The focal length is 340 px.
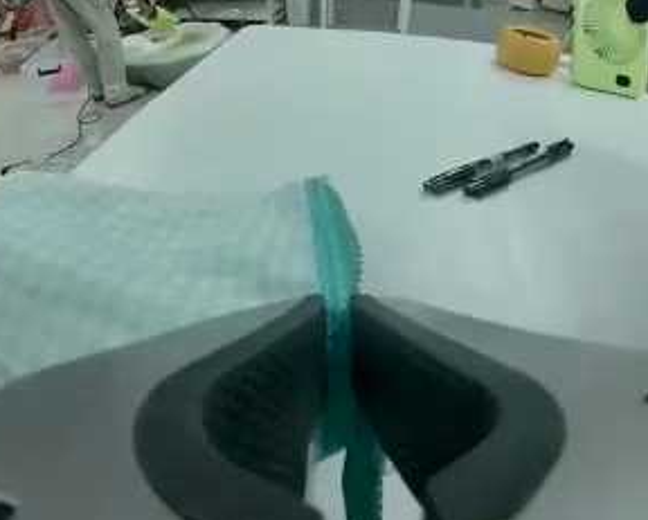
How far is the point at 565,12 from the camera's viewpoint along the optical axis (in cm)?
288.0

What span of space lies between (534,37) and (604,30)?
10.8cm

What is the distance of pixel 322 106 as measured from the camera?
12.72 inches

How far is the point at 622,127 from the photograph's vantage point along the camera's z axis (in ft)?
1.00

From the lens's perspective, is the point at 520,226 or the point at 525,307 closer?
the point at 525,307

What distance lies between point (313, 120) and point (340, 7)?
3.87m

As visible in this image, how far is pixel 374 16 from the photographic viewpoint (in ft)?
9.64

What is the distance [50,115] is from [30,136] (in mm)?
229

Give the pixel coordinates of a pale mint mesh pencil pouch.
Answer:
(115, 266)

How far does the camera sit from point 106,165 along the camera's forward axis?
0.26m

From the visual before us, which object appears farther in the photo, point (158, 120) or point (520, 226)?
point (158, 120)

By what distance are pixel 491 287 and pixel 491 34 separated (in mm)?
3733

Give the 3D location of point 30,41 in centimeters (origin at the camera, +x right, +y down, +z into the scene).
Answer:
(-285.2, -177.5, 215.9)

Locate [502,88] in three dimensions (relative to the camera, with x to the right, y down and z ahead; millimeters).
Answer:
(233, -203, 362)

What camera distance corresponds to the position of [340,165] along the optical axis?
26.2cm

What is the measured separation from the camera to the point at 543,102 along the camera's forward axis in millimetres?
339

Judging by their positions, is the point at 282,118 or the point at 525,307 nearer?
the point at 525,307

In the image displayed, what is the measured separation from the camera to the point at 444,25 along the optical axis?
109.80 inches
